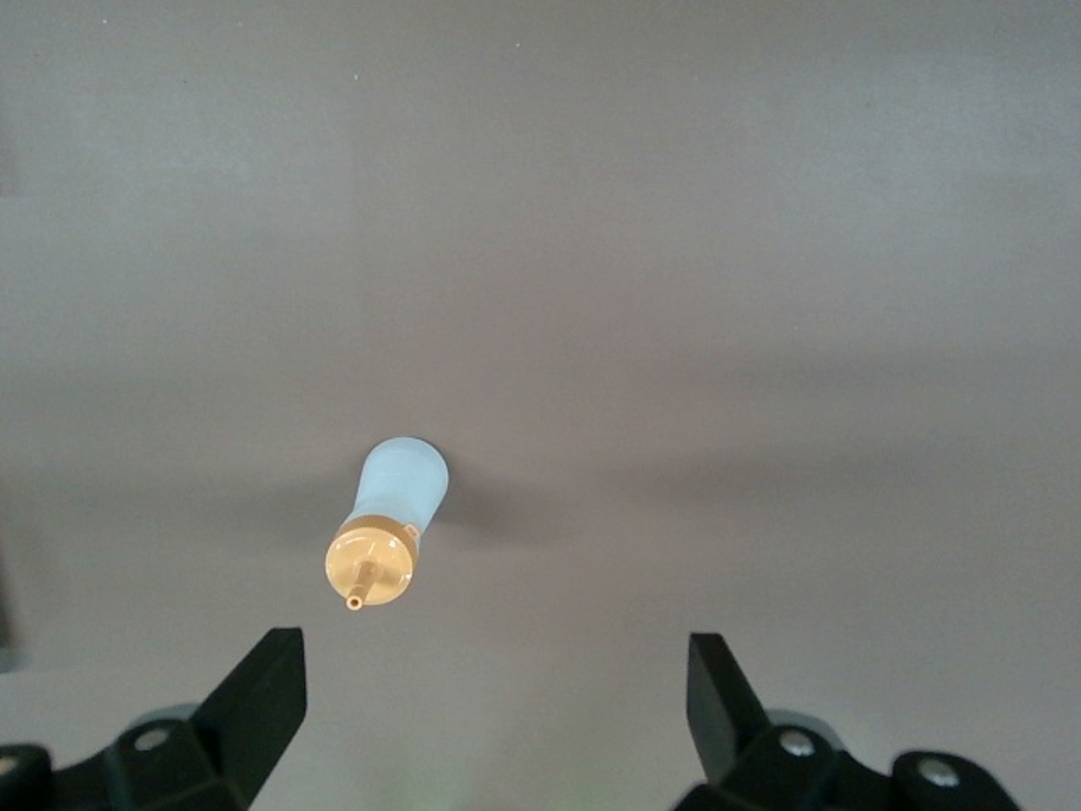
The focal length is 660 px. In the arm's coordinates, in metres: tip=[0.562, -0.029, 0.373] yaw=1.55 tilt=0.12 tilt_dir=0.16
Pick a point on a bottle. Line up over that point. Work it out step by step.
Bottle: at (374, 549)
Spot straight below the gripper: (516, 375)
Offset right in the picture ≈ -0.084 m
Offset up in the picture ≈ -0.075 m
Picture right, in the arm's axes = (cos(yaw), sin(yaw)) = (cos(1.55), sin(1.55)) = (0.021, 1.000)
Picture up, in the arm's axes = (-sin(yaw), cos(yaw)) = (-1.000, 0.021)
Move = offset right · picture right + offset up · picture up = -0.084 · (0.021, 1.000) + (-0.075) · (-1.000, 0.021) = (0.073, -0.086) m
Target = tip + move = (0.562, -0.029) + (0.073, -0.086) = (0.635, -0.115) m
Distance to move = √(0.073² + (-0.086)²) = 0.113 m
Lined up to begin with (within 0.02 m)? 0.113 ≥ 0.02, so no
